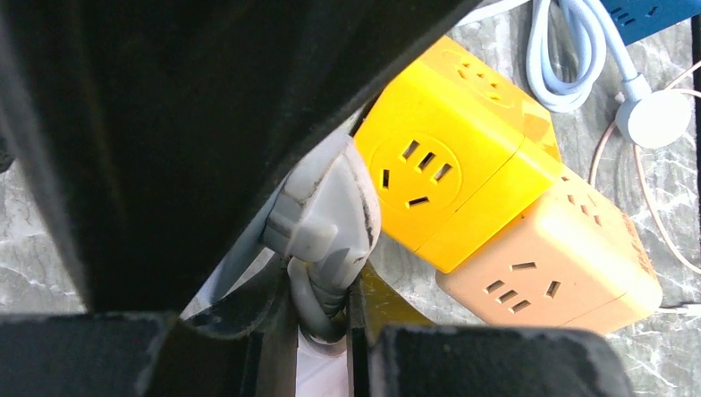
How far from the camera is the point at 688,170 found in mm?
296

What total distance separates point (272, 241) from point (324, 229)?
0.01 metres

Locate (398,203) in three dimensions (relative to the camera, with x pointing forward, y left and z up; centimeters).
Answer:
(13.4, -1.6, -0.2)

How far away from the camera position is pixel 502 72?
25.5 cm

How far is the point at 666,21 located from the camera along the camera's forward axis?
0.25 metres

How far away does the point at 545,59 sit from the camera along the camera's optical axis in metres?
0.26

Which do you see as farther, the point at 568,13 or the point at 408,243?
the point at 568,13

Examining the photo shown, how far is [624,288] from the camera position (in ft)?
0.41

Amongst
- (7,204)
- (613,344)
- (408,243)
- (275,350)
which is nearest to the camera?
(275,350)

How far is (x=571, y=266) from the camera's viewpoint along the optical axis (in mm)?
127

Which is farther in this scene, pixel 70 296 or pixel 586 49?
pixel 586 49

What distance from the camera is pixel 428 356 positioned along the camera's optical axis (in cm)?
3.2

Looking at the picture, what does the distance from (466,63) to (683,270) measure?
281mm

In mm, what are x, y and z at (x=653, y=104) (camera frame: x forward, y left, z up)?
(245, -191, 59)

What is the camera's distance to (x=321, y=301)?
101mm

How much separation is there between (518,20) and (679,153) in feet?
0.54

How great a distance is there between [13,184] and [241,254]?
0.538 feet

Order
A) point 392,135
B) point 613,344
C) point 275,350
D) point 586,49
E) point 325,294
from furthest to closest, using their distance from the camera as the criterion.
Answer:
point 613,344
point 586,49
point 392,135
point 325,294
point 275,350

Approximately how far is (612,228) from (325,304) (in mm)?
108

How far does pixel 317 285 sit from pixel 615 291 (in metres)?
0.10

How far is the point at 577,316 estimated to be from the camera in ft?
0.44

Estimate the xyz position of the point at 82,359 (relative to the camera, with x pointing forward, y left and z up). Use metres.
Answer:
(0.031, 0.022, -0.014)

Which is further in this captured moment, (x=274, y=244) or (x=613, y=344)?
(x=613, y=344)
